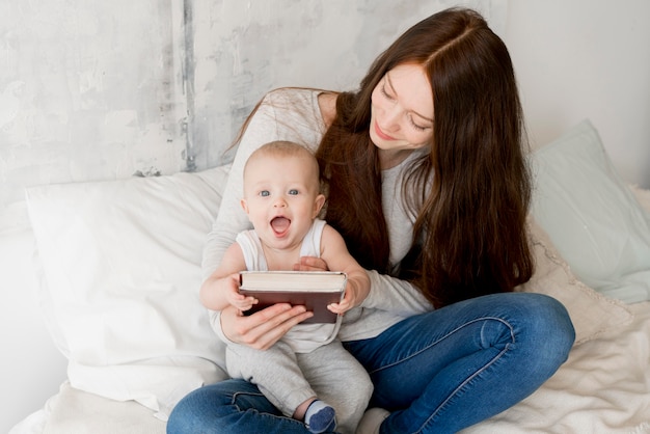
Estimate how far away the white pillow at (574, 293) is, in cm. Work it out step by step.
Edge pixels: (526, 224), (630, 322)
Real span: about 36.0 cm
Apparent span = sqrt((630 - 526)^2 + (322 - 224)^2) = 143 px
Focal length: about 760 px
Depth = focal length * real span / apparent span = 760 * 36.0 / 143 = 191.3 cm
